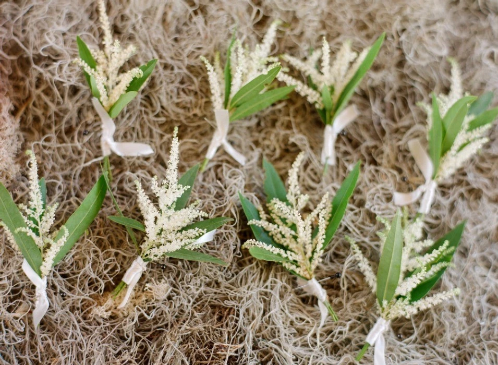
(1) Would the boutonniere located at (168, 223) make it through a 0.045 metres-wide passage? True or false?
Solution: false
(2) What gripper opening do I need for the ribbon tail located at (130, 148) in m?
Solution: 0.010 metres
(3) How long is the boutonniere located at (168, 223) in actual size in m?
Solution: 0.120 metres
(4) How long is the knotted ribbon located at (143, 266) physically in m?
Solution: 0.080 metres
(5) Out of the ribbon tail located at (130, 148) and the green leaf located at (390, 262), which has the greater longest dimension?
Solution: the green leaf
